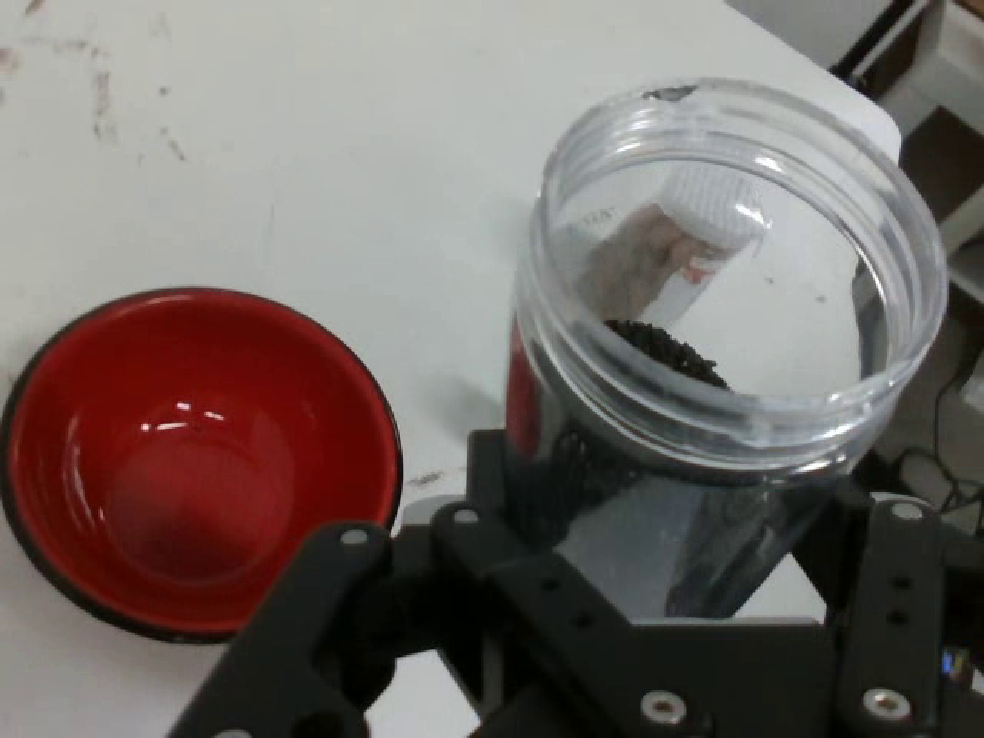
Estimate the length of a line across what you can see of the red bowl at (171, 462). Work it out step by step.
Real size ≈ 15.3 cm
Opposite edges: (34, 562), (344, 344)
Apparent size = sqrt((344 - 34)^2 + (562 - 344)^2) = 379 px
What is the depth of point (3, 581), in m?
0.38
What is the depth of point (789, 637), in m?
0.12
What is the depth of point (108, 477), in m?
0.41
